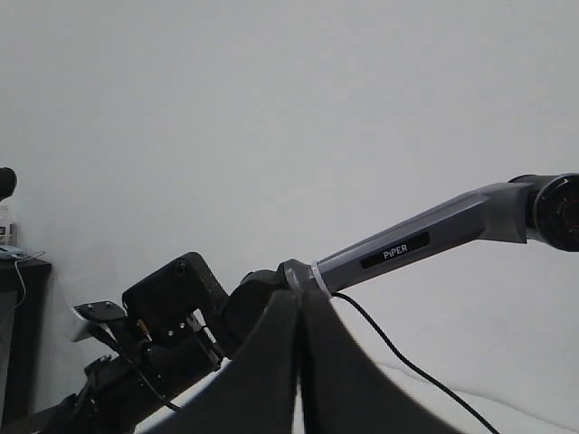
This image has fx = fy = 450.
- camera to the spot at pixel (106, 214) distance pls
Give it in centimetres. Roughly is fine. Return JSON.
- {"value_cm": 122}
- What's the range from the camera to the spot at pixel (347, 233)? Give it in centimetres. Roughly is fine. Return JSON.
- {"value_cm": 85}
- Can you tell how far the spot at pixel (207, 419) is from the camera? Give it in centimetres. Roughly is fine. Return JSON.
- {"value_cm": 6}
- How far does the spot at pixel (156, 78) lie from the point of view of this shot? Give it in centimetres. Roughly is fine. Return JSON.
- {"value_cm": 109}
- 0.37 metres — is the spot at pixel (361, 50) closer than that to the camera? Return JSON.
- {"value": false}
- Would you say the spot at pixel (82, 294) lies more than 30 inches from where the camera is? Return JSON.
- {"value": true}
